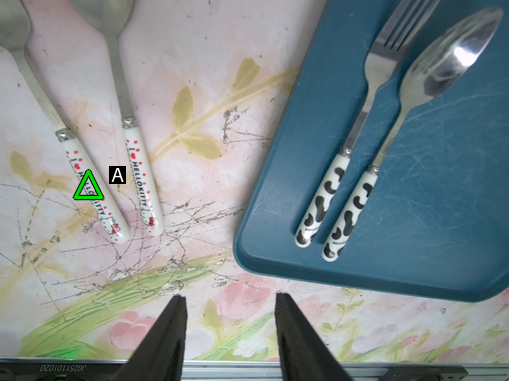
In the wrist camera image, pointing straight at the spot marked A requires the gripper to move up.
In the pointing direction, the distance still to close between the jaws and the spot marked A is 6.7 centimetres.
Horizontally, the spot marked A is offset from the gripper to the left.
